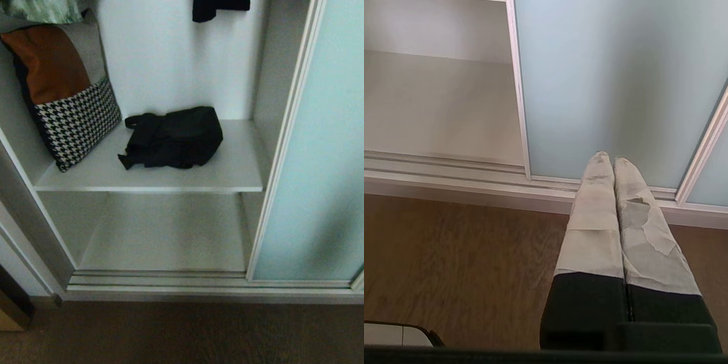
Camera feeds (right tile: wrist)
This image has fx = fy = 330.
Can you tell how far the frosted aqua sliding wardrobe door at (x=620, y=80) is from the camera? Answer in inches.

about 22.9 inches

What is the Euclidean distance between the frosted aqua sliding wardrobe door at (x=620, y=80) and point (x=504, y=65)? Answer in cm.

about 70.5 centimeters

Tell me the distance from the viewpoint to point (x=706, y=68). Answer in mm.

about 526 millimeters

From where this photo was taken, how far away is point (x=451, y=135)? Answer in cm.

about 96.5 centimeters

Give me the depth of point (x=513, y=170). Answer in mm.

about 884 millimeters

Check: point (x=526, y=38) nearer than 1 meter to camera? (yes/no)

yes

